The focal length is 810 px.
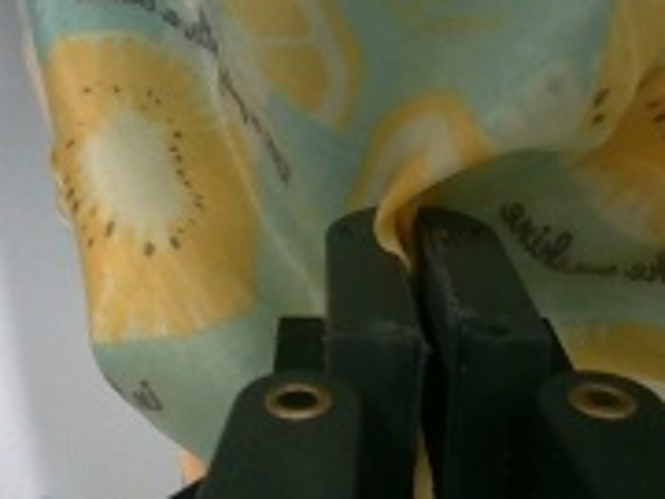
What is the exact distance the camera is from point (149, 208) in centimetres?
10.2

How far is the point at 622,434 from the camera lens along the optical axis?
0.066 meters

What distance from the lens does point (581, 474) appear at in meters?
0.061

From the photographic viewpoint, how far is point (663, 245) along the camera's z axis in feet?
0.357

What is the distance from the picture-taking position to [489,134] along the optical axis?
0.295ft

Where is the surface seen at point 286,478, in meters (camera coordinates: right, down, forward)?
(-0.003, 0.017, 0.061)

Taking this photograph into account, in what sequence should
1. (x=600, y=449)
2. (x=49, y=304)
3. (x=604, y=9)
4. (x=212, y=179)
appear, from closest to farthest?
(x=600, y=449) < (x=604, y=9) < (x=212, y=179) < (x=49, y=304)

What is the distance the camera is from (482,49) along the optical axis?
3.54 inches

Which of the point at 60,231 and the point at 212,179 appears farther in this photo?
the point at 60,231

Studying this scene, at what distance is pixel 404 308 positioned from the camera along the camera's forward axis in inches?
3.17

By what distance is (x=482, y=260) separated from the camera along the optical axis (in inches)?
3.48

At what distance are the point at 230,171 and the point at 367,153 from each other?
0.024 m

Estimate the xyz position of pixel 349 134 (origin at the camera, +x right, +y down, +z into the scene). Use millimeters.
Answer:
(2, -15, 102)

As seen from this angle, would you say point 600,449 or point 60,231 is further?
point 60,231

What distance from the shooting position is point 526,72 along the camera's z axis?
0.287 feet

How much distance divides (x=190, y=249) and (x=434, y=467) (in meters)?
0.040

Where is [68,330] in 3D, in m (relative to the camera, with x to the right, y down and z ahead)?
(-0.049, 0.015, 0.149)

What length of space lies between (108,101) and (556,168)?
6.2 cm

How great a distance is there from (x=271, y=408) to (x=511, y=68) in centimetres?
4.6

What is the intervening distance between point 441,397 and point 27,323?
0.097 meters

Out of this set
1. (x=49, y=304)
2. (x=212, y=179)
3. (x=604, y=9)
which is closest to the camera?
(x=604, y=9)

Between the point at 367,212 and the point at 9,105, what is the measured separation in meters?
0.111

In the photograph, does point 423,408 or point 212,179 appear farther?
point 212,179
